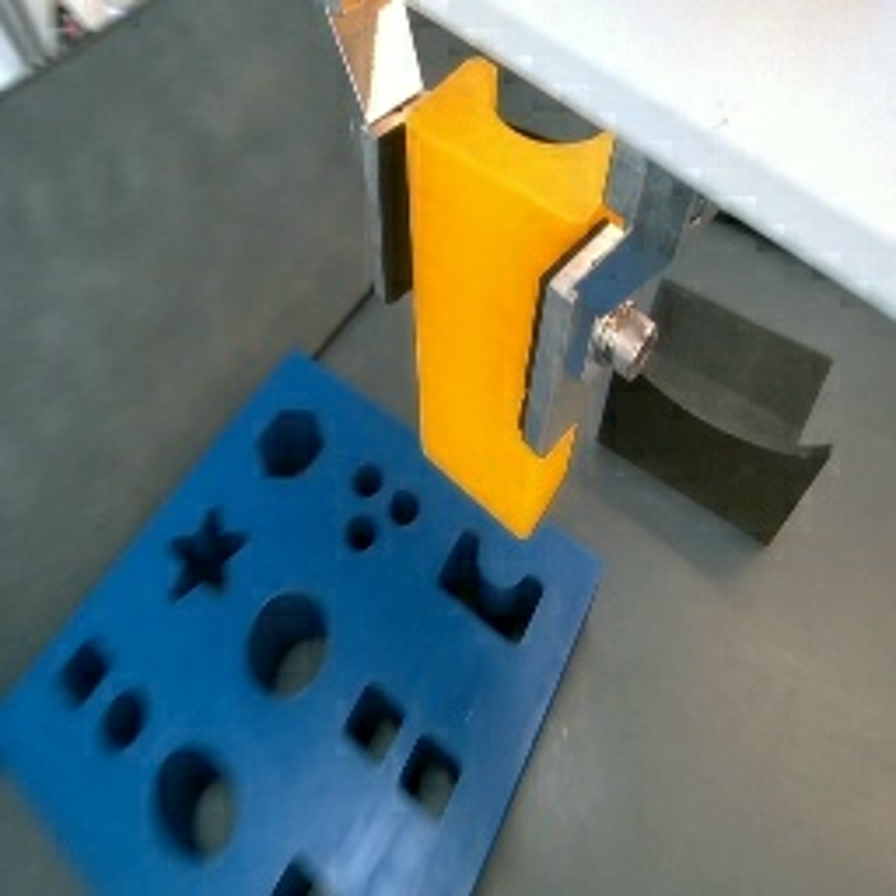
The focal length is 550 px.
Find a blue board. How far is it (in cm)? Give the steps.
Pixel: (376, 663)
Opposite edges: (116, 568), (497, 829)
Apparent size = sqrt((497 - 116)**2 + (829 - 568)**2) = 462 px
Real size ~ 22.8 cm
Depth = focal length * real size / apparent size = 550 * 22.8 / 462 = 27.1 cm
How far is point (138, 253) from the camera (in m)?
0.357
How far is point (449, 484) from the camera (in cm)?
31.9
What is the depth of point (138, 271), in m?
0.357
